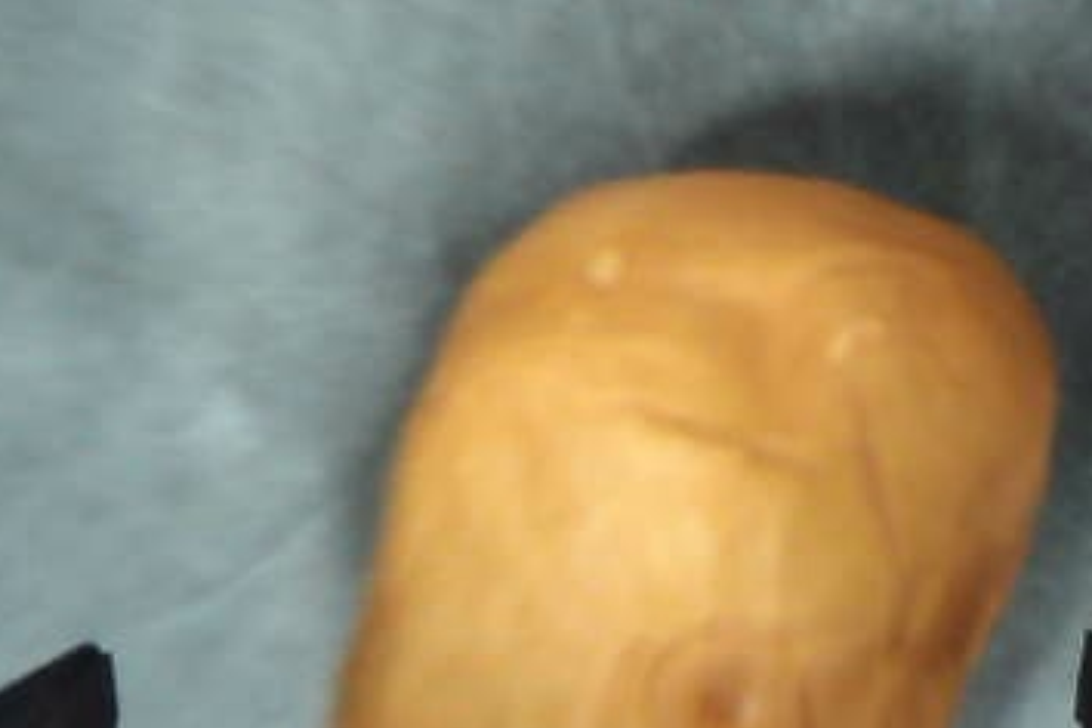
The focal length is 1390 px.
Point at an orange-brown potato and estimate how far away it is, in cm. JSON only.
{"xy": [726, 458], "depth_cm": 9.0}
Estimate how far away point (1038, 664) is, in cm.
13.2
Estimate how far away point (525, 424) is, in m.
0.094
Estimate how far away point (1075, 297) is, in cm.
12.5
